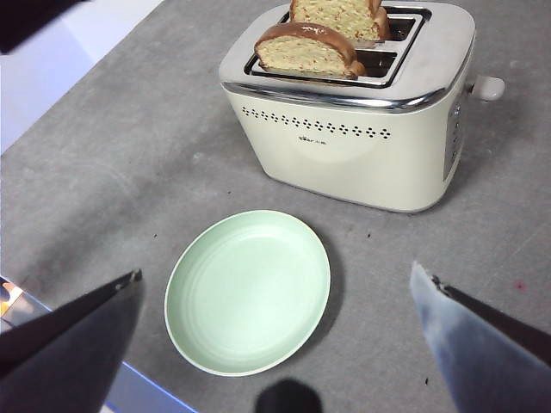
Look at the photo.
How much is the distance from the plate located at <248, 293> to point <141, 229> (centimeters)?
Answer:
21.6 centimeters
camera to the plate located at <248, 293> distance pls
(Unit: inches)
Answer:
18.0 inches
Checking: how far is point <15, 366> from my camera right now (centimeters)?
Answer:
7.3 centimeters
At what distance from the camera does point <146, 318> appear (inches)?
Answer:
19.1 inches
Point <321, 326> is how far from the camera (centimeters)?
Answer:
41.7 centimeters
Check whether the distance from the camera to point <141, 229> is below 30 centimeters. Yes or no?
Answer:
no
